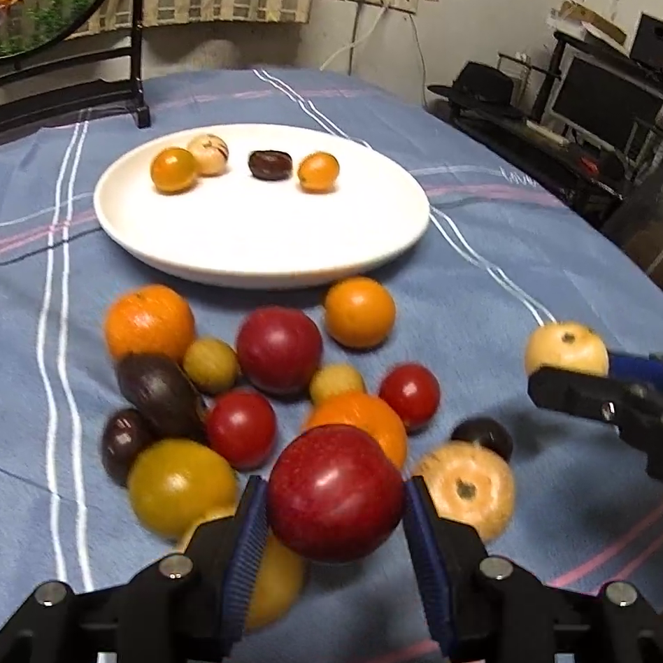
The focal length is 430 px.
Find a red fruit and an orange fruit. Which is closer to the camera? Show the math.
Red fruit: pixel (336, 492), depth ≈ 10.2 cm
Orange fruit: pixel (153, 318), depth ≈ 18.7 cm
Depths: 10.2 < 18.7
Closer: red fruit
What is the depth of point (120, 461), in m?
0.15
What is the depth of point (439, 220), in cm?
35.0
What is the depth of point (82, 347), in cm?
20.2
